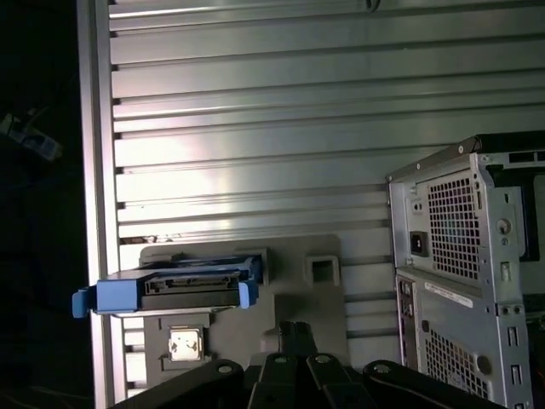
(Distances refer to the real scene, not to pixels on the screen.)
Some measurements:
From point (385,213), how far is point (298,215)? Tell me briefly. Looks like 9.6 centimeters.
How far does point (460,338) lie from the point of view of this shot? Tell me briefly. Around 23.8 centimeters.
Give me the depth of point (97,276). Tell me briefly. 37.2 centimeters from the camera.
Along the viewing direction, how far away is point (231,40)? Tell me briefly. The depth is 38.3 centimeters.
How far would I have to move to get from point (97,276) to point (460,338) in a straight line? Tell me briefly. 35.5 centimeters
Of the two, point (541,176) and point (385,213), which one is farther back? Tell me briefly. Point (385,213) is the more distant one.
i need the depth for point (448,43)
Tell me briefly. The depth is 38.0 centimeters.
